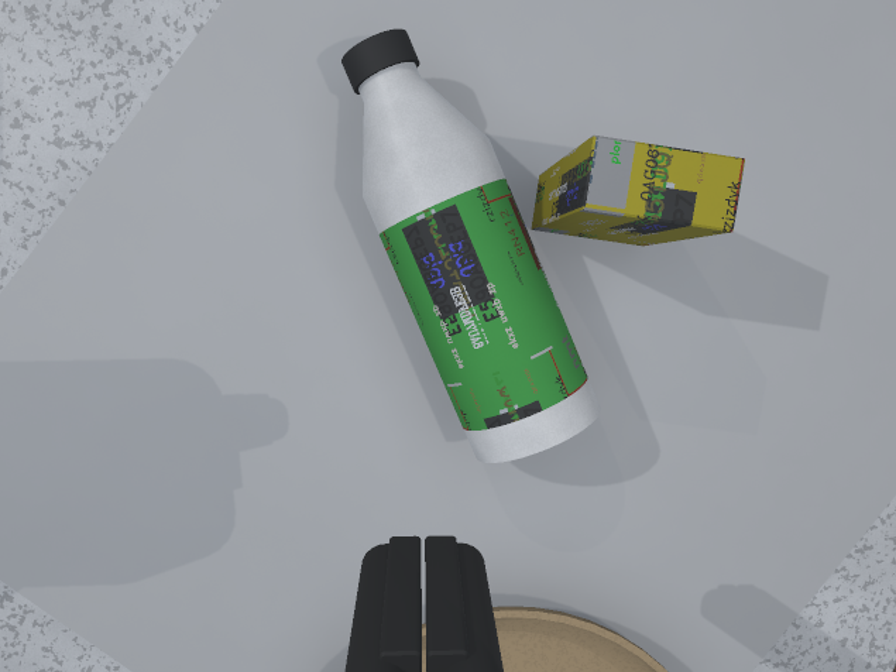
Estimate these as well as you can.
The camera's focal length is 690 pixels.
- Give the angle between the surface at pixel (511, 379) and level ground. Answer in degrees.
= 9
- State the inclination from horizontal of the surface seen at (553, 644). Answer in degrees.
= 2
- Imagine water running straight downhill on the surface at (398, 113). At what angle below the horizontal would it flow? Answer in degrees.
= 27
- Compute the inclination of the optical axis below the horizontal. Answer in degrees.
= 84
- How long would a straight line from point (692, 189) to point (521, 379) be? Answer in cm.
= 9.3
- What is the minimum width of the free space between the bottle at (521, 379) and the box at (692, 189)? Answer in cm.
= 0.9
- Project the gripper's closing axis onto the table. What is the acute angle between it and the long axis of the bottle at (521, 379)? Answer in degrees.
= 67
